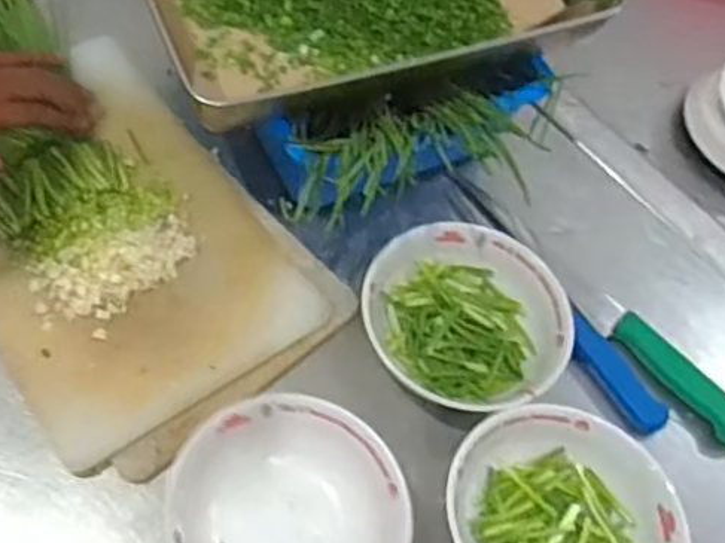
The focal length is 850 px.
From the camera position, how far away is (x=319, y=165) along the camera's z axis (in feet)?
2.04

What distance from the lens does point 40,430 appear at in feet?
1.89

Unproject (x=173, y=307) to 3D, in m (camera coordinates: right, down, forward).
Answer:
(-0.146, 0.027, 0.632)

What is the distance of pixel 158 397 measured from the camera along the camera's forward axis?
0.60m

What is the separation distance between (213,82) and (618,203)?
37.4 centimetres

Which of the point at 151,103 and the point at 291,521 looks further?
the point at 151,103

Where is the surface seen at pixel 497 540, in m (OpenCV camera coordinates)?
(0.087, 0.180, 0.592)

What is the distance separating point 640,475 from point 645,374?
10.4 cm

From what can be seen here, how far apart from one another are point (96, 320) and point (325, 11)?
1.007ft

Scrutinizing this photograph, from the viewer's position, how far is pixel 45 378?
588 mm

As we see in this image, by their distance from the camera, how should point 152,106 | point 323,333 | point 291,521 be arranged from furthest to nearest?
point 152,106
point 323,333
point 291,521

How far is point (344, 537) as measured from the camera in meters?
0.55

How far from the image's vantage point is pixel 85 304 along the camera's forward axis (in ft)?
2.00

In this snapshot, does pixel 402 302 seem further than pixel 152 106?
No

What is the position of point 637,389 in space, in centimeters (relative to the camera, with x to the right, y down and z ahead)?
(20.1, 8.7, 67.8)

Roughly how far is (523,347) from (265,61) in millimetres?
297

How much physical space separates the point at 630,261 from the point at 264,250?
322mm

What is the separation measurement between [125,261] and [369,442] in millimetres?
229

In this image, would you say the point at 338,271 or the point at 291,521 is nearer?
the point at 291,521

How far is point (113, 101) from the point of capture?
0.72m

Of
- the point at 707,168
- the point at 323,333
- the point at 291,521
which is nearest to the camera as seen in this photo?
the point at 291,521

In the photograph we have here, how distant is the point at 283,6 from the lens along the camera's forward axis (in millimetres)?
680

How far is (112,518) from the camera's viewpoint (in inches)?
22.32
